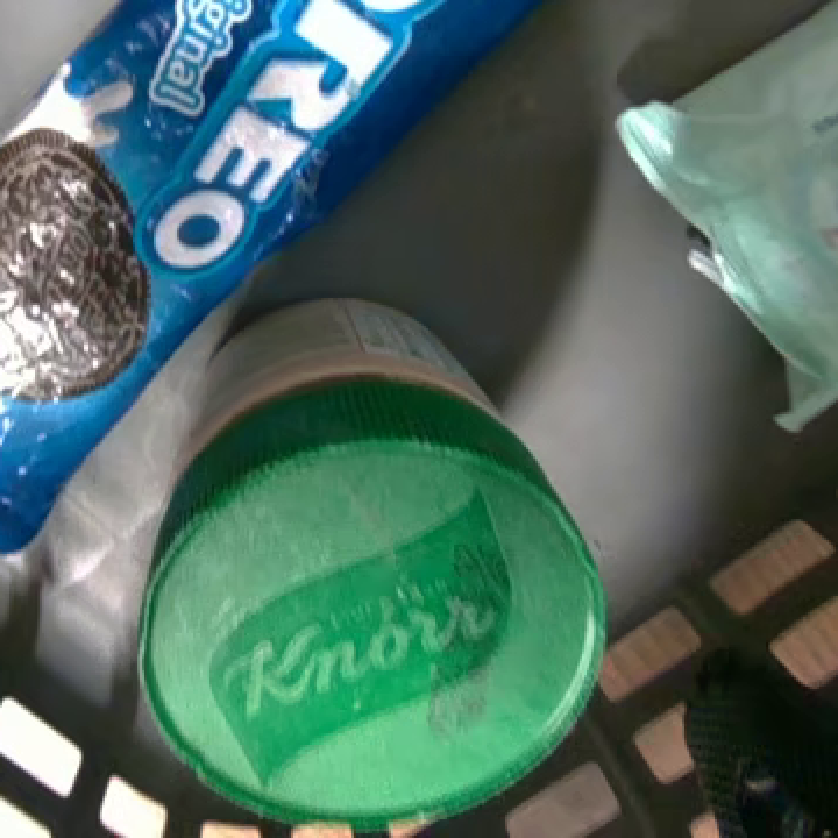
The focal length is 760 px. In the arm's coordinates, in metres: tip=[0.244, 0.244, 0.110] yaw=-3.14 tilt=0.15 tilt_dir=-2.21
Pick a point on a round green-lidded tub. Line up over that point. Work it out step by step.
Round green-lidded tub: at (373, 613)
Spot straight below the gripper: (311, 641)
Offset right in the picture ≈ 0.008 m
Offset up in the picture ≈ 0.004 m
Picture right, in the arm's axes = (cos(yaw), sin(yaw)) = (cos(-3.14), sin(-3.14)) = (-1.000, -0.002)
Picture up, in the arm's axes = (-sin(yaw), cos(yaw)) = (0.002, -1.000)
Move = offset right × picture right + offset up × picture up = 0.008 × (-1.000, -0.002) + 0.004 × (0.002, -1.000) = (-0.008, -0.004) m
Target = tip + move = (0.244, 0.244) + (-0.008, -0.004) = (0.236, 0.240) m
Distance to move = √((-0.008)² + (-0.004)²) = 0.009 m
Lined up already (within 0.02 m)? 0.009 < 0.02, so yes
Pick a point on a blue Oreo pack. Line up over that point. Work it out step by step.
Blue Oreo pack: at (222, 112)
Spot straight below the gripper: (311, 641)
Offset right in the picture ≈ -0.013 m
Offset up in the picture ≈ 0.070 m
Picture right, in the arm's axes = (cos(yaw), sin(yaw)) = (cos(-3.14), sin(-3.14)) = (-1.000, -0.002)
Picture up, in the arm's axes = (-sin(yaw), cos(yaw)) = (0.002, -1.000)
Move = offset right × picture right + offset up × picture up = -0.013 × (-1.000, -0.002) + 0.070 × (0.002, -1.000) = (0.013, -0.070) m
Target = tip + move = (0.244, 0.244) + (0.013, -0.070) = (0.257, 0.174) m
Distance to move = √(0.013² + (-0.070)²) = 0.071 m
Lined up already (within 0.02 m)? 0.071 ≥ 0.02, so no
